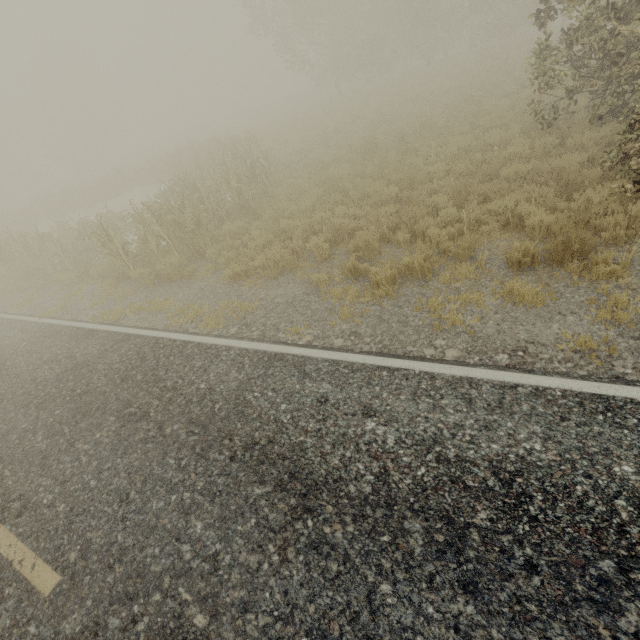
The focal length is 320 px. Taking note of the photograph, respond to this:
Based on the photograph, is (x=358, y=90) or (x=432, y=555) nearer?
(x=432, y=555)

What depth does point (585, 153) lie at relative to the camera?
24.9 feet

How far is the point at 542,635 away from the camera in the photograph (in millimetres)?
2146

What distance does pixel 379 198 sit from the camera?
8922 mm

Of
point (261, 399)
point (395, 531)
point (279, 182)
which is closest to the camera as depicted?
point (395, 531)

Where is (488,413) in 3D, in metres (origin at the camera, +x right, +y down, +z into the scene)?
(1.83, 1.02, 3.48)

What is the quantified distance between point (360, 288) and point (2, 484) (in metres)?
6.38

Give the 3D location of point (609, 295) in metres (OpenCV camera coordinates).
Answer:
(4.00, -0.34, 4.42)

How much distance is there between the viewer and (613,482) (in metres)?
2.70

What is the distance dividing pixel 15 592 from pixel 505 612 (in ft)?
15.4

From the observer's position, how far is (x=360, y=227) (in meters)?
8.47

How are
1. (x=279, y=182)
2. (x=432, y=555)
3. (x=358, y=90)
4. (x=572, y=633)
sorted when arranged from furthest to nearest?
(x=358, y=90), (x=279, y=182), (x=432, y=555), (x=572, y=633)

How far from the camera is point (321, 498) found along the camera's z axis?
127 inches

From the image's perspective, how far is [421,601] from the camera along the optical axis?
244 cm

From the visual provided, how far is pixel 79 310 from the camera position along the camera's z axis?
376 inches

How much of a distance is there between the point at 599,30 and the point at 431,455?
34.4ft

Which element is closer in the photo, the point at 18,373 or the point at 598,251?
the point at 598,251

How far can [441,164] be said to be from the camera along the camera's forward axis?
9570mm

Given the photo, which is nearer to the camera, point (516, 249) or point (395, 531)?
point (395, 531)

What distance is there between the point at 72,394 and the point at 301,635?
223 inches

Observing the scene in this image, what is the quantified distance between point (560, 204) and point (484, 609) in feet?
23.1

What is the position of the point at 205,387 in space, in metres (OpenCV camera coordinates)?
(-1.81, 1.07, 5.05)
